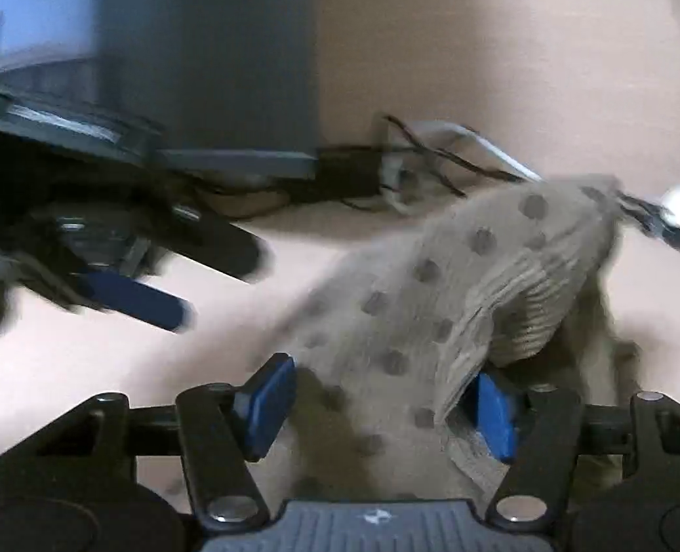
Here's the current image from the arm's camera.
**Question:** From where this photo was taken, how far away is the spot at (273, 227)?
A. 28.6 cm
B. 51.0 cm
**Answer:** B

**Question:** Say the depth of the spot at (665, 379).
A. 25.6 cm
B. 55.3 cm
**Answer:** A

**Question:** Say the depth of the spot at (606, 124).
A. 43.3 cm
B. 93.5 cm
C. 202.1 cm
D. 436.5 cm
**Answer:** A

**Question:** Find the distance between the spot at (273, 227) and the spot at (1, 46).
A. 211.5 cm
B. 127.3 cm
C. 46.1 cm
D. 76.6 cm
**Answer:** C

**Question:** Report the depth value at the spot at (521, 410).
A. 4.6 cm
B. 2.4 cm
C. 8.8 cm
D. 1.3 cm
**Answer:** C

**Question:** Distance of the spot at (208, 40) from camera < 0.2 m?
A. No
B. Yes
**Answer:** A

